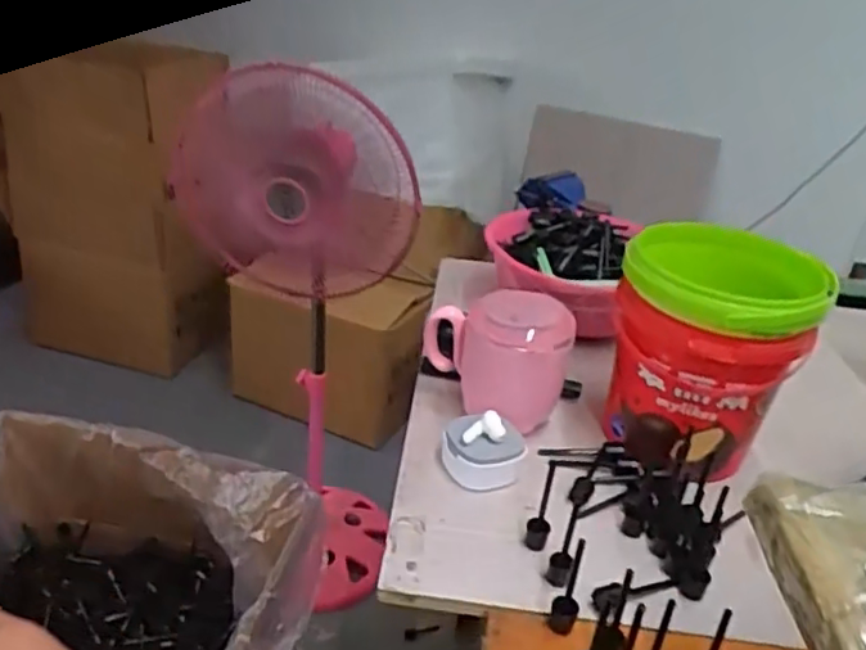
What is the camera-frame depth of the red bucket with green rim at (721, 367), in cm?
54.3
